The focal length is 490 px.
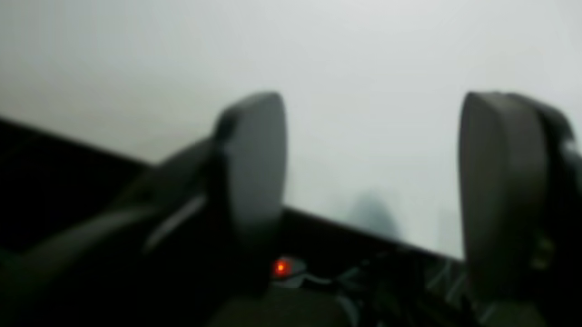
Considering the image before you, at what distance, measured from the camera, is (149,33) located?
13.0cm

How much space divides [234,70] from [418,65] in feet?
0.169

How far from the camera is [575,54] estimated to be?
14.6 cm

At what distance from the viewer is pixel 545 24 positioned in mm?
145

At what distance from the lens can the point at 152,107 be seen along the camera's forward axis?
13.0 centimetres

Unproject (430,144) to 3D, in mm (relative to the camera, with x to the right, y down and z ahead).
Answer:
(41, -5, 140)

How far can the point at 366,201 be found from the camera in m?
0.137

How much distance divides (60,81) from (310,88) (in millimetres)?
60

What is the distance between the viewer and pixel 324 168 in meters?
0.136

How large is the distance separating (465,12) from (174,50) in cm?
8.3

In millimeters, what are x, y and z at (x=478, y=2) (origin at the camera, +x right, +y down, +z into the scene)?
(57, -49, 141)

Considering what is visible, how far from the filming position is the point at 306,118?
0.135m

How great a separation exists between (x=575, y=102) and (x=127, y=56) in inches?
5.20

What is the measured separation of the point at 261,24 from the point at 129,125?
0.137ft

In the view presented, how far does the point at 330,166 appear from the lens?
0.446ft

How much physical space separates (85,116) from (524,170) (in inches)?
3.99

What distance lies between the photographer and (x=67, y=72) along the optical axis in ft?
0.418

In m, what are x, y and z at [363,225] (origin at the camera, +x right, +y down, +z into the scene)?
(0.021, 0.017, 0.137)
